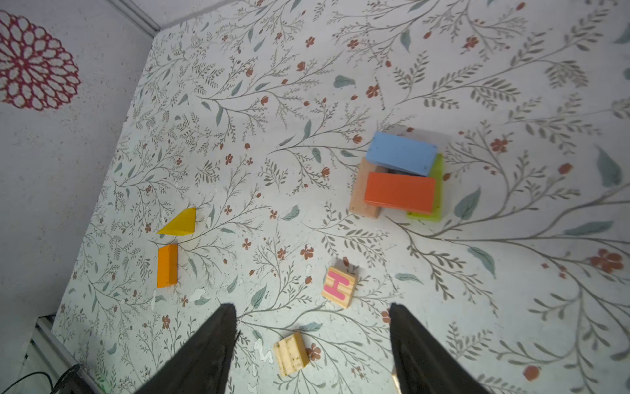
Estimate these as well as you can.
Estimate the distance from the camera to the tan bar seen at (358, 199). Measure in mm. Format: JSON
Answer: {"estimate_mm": 235}
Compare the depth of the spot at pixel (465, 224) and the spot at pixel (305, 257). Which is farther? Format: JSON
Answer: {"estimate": "spot at pixel (305, 257)"}
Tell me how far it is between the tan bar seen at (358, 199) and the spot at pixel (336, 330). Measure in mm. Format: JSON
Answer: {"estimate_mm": 129}
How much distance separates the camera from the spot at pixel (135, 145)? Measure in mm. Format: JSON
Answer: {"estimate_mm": 499}
